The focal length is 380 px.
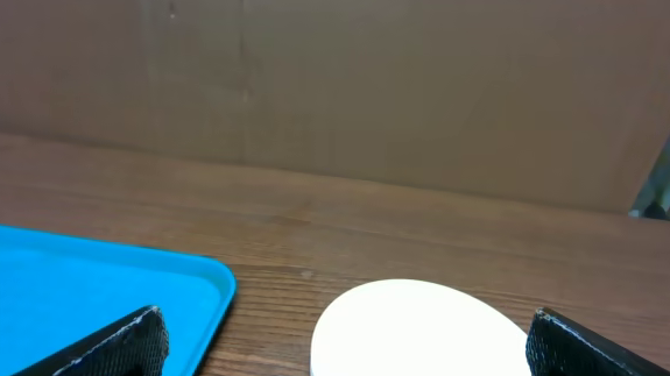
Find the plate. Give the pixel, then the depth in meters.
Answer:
(418, 330), 0.331 meters

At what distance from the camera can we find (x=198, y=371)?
11.17 inches

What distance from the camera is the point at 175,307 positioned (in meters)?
0.335

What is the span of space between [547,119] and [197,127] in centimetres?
54.7

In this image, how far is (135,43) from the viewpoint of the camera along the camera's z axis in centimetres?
56.4

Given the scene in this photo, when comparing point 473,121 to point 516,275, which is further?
point 473,121

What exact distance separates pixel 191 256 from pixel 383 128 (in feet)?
1.131

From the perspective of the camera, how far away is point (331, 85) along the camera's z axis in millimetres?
567

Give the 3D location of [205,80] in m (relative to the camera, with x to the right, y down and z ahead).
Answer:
(-0.197, -0.163, 0.581)

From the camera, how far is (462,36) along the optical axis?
520mm

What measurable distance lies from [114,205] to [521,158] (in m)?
0.591

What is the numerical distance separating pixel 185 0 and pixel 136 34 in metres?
0.094

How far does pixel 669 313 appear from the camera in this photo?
15.47 inches

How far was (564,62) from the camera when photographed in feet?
1.714

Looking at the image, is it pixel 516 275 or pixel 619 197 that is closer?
pixel 516 275

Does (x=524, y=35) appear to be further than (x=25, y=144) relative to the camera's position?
No

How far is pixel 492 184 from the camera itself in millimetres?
616

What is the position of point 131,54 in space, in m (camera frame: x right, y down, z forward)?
(-0.306, -0.201, 0.573)
